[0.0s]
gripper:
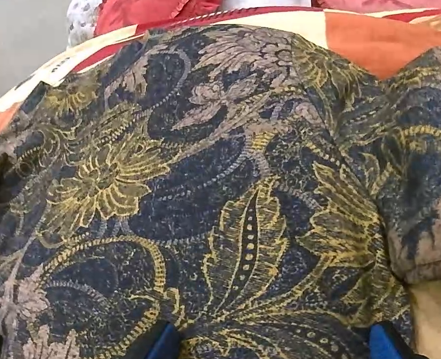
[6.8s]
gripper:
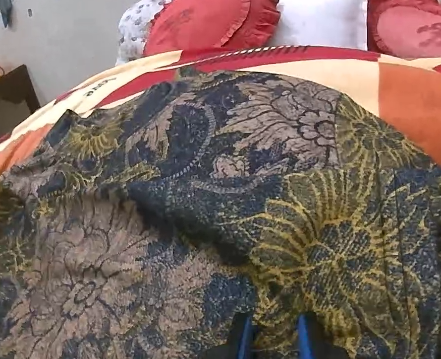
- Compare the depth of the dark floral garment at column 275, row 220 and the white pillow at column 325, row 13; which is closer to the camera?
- The dark floral garment
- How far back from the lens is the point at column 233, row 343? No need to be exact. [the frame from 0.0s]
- 0.10 m
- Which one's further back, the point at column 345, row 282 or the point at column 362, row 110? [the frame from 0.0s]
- The point at column 362, row 110
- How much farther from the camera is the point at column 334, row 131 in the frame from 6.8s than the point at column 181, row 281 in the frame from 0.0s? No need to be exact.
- 0.04 m
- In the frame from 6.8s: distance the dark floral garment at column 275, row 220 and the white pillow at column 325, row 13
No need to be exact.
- 0.67 m
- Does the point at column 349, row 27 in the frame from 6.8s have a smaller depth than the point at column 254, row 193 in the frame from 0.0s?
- No
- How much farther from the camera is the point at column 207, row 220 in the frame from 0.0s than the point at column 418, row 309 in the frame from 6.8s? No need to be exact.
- 0.05 m
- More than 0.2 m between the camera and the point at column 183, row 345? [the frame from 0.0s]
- No
